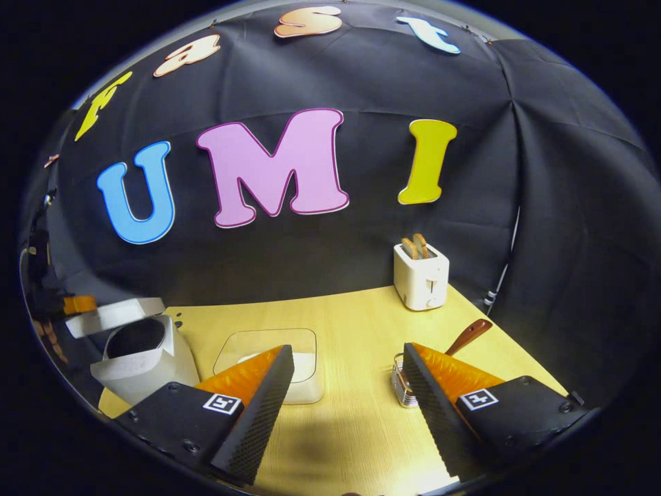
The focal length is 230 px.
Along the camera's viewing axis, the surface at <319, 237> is 61 cm out.
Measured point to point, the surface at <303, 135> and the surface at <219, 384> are 53 cm apart.
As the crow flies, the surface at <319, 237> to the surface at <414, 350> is 51 cm.
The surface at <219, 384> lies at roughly 8 cm from the camera.
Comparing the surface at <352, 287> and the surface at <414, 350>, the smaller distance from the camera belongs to the surface at <414, 350>.
